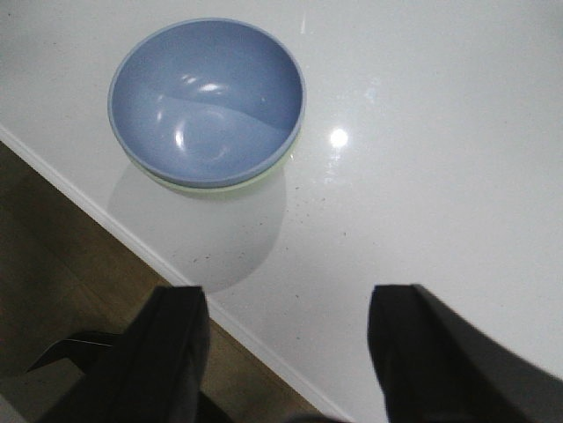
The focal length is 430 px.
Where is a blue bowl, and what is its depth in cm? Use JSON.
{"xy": [206, 101], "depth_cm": 35.9}
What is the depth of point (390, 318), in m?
0.10
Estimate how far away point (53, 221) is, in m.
1.17
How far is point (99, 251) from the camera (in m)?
1.14
